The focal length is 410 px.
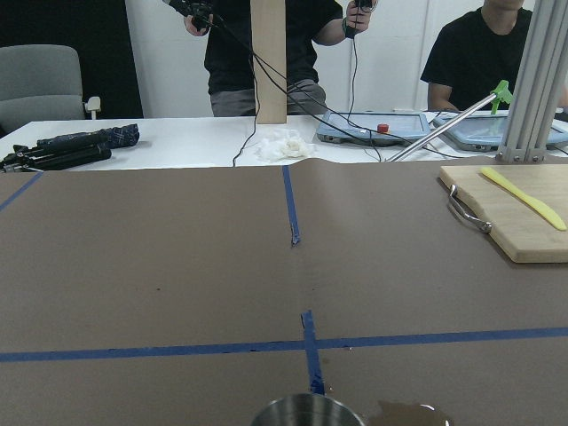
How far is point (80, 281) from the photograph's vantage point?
1.398ft

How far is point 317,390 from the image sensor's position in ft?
1.011

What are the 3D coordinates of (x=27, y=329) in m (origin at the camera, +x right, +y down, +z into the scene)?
(-0.229, 0.102, 0.366)

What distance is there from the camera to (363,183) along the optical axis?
629 mm

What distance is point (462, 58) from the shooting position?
5.444 ft

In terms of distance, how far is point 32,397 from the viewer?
304mm

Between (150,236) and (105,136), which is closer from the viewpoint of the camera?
(150,236)

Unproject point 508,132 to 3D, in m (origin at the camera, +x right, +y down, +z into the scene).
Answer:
(0.362, -0.134, 0.667)

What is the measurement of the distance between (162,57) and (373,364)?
237.3cm

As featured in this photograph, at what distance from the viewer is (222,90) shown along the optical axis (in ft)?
4.941

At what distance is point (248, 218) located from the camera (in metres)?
0.538

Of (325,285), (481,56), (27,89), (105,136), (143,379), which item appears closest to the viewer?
(143,379)

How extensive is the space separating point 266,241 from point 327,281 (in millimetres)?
100

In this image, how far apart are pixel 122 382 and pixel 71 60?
7.360 ft

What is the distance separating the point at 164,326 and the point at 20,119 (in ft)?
7.187

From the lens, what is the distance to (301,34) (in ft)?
4.758

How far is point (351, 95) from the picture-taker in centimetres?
255.0

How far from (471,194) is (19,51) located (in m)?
2.277

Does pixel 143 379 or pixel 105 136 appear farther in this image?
pixel 105 136

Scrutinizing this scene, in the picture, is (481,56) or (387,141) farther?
(481,56)

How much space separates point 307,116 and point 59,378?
1.130 metres

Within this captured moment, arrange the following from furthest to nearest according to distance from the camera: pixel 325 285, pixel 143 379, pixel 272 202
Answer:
pixel 272 202
pixel 325 285
pixel 143 379

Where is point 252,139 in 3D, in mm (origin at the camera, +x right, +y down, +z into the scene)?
(-87, -206, 1126)
